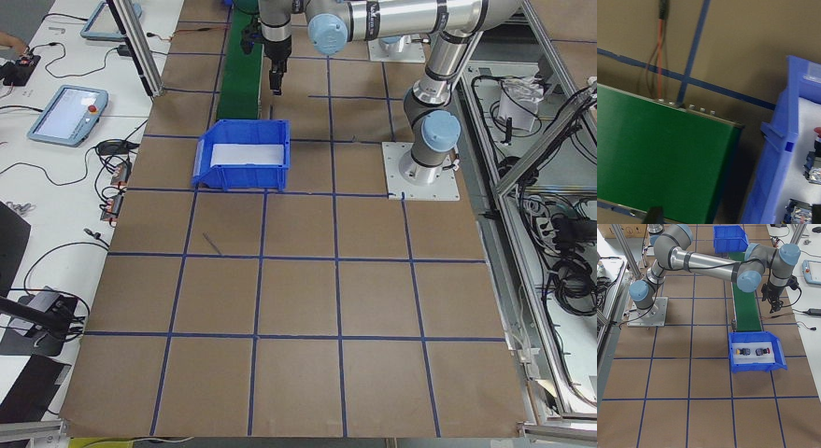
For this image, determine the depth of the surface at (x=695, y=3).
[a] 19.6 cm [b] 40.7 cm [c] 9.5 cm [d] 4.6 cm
[b] 40.7 cm
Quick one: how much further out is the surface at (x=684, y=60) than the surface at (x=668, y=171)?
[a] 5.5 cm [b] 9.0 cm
[a] 5.5 cm
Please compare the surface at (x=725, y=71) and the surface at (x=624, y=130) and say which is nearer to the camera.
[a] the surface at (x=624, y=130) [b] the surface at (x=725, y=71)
[a] the surface at (x=624, y=130)
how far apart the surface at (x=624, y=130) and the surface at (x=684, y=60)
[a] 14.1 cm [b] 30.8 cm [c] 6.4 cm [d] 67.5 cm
[a] 14.1 cm
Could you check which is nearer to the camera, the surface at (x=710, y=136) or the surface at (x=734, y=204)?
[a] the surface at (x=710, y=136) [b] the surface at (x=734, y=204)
[a] the surface at (x=710, y=136)
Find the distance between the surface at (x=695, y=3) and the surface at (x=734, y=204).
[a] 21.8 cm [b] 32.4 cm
[b] 32.4 cm
